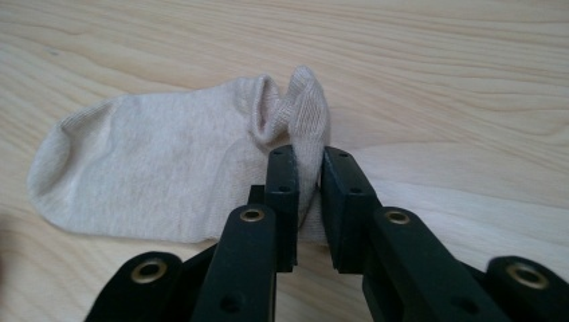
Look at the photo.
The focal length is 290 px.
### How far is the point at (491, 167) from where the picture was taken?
11.6 cm

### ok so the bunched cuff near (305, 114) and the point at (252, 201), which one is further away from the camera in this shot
The bunched cuff near (305, 114)

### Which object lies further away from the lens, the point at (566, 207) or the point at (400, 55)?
The point at (400, 55)

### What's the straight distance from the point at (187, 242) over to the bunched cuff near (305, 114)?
6.3 cm

